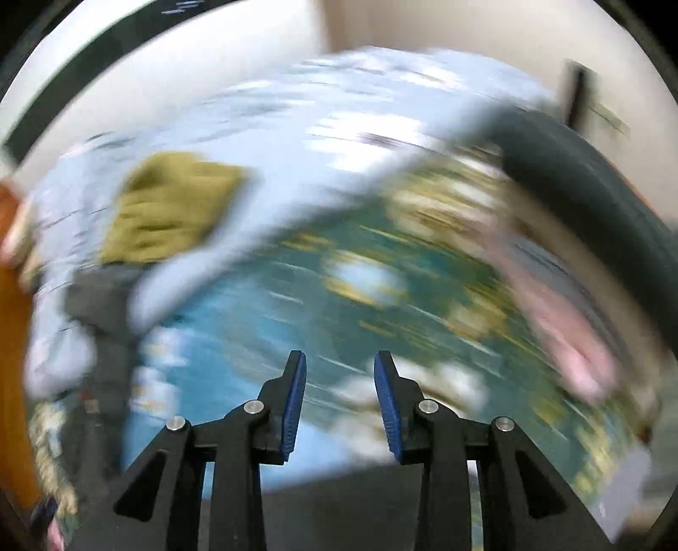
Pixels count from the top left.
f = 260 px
(1) Of the bedspread at pixel (263, 305) and pixel (312, 133), which has the smaller depth?
(A) pixel (312, 133) (B) the bedspread at pixel (263, 305)
Solution: B
(2) Quick one: how much further out is the olive cloth at pixel (170, 208) than pixel (382, 257)?
(A) 5 centimetres (B) 22 centimetres (C) 8 centimetres (D) 13 centimetres
Solution: A
(3) Based on this photo, what's the distance between pixel (284, 164) and the bedspread at pixel (263, 305)?
(A) 15 centimetres (B) 10 centimetres (C) 23 centimetres (D) 6 centimetres
Solution: C
(4) Which is nearer in depth, pixel (266, 313) or pixel (284, 164)?
(A) pixel (266, 313) (B) pixel (284, 164)
Solution: A
(5) camera to pixel (368, 389) distance pls
(A) 25 centimetres (B) 45 centimetres
Solution: A
(6) What's the spatial distance between the olive cloth at pixel (170, 208) and pixel (420, 262)?
(A) 41 centimetres (B) 20 centimetres (C) 5 centimetres (D) 10 centimetres
Solution: A
(7) depth check: pixel (420, 262) vs pixel (435, 80), which is farther
(A) pixel (435, 80) (B) pixel (420, 262)
Solution: A
